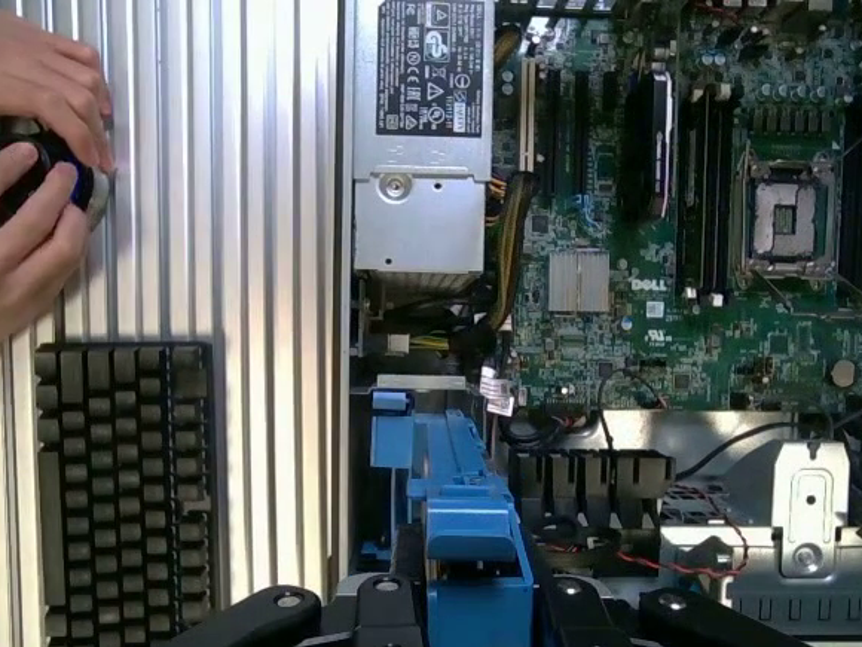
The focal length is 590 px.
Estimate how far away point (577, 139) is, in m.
0.418
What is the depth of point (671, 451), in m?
0.457
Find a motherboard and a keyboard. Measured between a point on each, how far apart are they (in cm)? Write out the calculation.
Motherboard: at (706, 142), depth ~ 40.0 cm
Keyboard: at (125, 423), depth ~ 41.8 cm
Gap in the image plane ~ 45.4 cm
Depth gap = 41.8 - 40.0 = 1.8 cm
Straight-line distance = sqrt(gap in the image plane**2 + depth gap**2) = sqrt(45.4**2 + 1.8**2) = 45.4 cm
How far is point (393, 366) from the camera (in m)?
0.360
